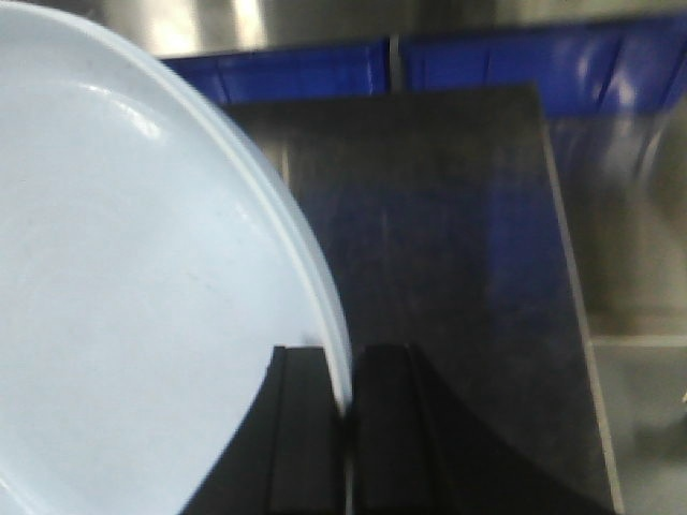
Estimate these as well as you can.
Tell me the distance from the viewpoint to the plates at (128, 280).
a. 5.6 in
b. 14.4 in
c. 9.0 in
a
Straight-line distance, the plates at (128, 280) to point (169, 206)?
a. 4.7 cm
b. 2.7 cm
b
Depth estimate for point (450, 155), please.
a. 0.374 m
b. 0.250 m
a
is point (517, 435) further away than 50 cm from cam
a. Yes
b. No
b
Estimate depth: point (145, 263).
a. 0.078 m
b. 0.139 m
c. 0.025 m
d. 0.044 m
b
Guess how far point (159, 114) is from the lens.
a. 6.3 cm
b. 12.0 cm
b
